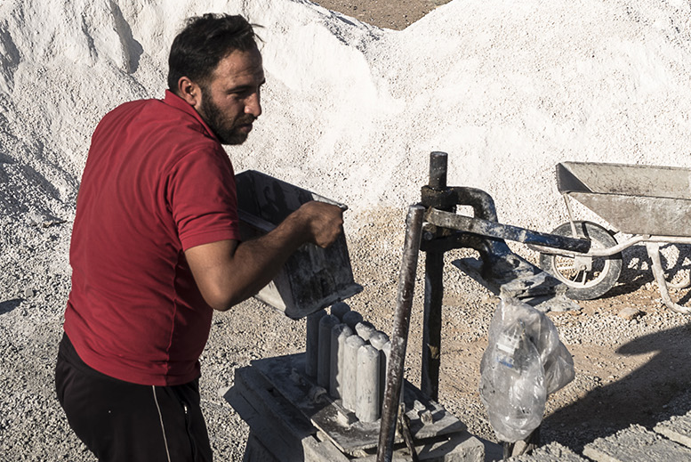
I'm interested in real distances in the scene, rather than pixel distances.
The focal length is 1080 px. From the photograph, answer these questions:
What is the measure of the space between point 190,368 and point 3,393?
2191 millimetres

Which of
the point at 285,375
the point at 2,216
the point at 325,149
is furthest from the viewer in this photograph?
the point at 325,149

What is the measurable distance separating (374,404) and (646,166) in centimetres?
320

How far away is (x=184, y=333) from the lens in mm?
2518

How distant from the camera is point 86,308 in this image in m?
2.53

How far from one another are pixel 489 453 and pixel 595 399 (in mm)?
1384

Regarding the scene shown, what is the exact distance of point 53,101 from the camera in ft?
23.8

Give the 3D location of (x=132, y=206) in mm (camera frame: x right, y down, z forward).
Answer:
(-476, -55, 2373)

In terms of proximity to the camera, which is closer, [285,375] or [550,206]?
[285,375]

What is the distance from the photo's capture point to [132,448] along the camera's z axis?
99.8 inches

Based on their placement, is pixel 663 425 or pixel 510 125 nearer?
pixel 663 425

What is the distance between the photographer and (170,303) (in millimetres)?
2453

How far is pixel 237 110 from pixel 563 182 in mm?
3173

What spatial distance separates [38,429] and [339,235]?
2.35 m

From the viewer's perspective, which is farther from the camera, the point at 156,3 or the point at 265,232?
the point at 156,3

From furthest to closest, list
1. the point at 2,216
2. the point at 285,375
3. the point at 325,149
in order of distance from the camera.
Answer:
the point at 325,149
the point at 2,216
the point at 285,375

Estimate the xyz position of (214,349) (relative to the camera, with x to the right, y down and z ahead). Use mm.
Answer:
(-605, 540, 4944)

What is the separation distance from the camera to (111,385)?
8.17 feet

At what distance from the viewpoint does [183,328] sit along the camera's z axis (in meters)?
2.51

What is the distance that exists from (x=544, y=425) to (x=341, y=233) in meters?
2.33

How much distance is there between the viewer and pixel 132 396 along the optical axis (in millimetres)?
2488

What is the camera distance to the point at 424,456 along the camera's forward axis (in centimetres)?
266

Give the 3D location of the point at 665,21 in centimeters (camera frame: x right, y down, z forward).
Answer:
(206, -137, 725)
